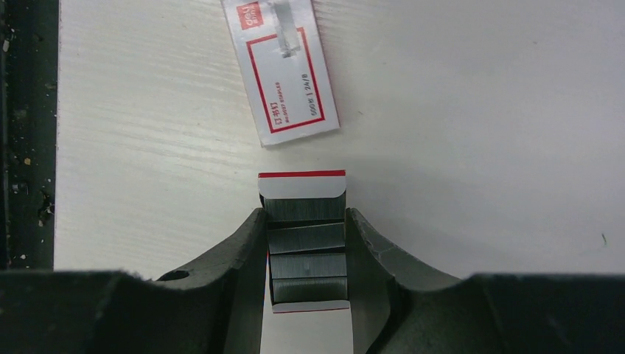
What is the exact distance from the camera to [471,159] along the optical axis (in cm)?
16.8

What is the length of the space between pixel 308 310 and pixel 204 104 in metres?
0.113

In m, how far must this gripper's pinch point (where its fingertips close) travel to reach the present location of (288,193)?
0.018

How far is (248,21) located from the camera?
142 mm

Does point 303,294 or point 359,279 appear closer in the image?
point 359,279

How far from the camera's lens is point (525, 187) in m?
0.172

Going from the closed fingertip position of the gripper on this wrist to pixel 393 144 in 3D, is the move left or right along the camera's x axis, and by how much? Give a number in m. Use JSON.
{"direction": "right", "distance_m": 0.045}

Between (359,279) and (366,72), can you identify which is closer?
(359,279)

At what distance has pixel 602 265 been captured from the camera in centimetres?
18.4

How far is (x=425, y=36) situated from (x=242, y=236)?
12.6cm

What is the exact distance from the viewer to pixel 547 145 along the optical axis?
166 mm

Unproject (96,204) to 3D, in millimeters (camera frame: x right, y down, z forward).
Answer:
(-117, 15, 173)

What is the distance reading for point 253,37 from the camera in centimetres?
14.4

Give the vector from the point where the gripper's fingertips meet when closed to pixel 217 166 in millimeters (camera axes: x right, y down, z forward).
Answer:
(-48, -23, 18)

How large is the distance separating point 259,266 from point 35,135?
0.550 ft

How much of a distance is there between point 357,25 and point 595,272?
0.197 m

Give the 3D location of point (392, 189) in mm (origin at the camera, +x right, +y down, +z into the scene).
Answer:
(44, 6, 171)

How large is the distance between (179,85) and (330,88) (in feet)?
0.247

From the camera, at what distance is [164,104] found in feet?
0.525

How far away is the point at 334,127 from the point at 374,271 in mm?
90

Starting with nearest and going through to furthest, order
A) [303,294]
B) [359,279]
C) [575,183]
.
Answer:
[359,279] → [303,294] → [575,183]

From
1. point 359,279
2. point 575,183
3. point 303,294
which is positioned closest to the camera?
point 359,279

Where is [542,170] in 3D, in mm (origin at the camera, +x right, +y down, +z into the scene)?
(124, -4, 170)

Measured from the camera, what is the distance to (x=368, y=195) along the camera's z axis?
0.172 m

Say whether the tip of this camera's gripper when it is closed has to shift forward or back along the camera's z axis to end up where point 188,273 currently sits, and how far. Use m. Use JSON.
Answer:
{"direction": "back", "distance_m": 0.076}

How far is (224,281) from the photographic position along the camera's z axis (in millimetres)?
68

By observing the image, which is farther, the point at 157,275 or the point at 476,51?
the point at 157,275
